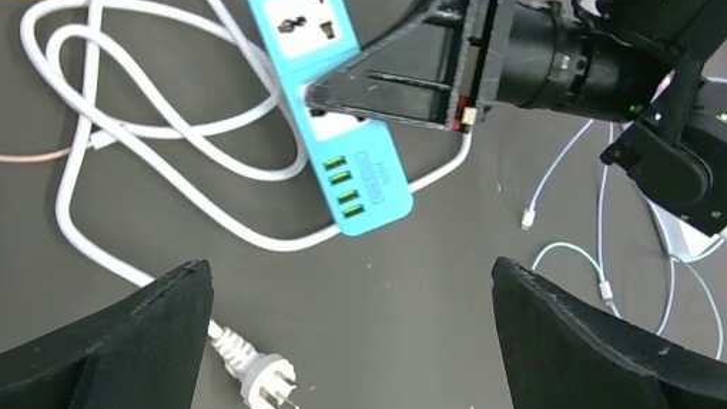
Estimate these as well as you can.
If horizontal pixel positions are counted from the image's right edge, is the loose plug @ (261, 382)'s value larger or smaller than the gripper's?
Larger.

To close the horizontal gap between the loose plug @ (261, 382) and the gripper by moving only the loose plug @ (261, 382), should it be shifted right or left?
Right.

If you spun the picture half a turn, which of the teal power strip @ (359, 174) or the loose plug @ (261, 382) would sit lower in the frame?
The teal power strip.

